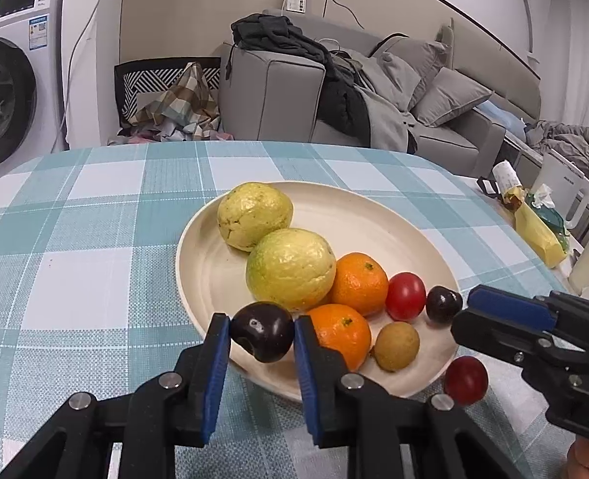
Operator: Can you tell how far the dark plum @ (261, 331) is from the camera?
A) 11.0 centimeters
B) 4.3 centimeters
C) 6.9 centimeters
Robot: A) 11.0 centimeters
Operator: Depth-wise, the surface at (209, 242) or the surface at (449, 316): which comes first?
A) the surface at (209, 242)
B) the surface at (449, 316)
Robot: B) the surface at (449, 316)
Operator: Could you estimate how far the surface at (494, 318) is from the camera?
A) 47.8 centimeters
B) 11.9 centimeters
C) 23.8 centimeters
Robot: B) 11.9 centimeters
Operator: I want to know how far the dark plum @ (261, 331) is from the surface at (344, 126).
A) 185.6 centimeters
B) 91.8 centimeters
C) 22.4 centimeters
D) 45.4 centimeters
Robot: B) 91.8 centimeters
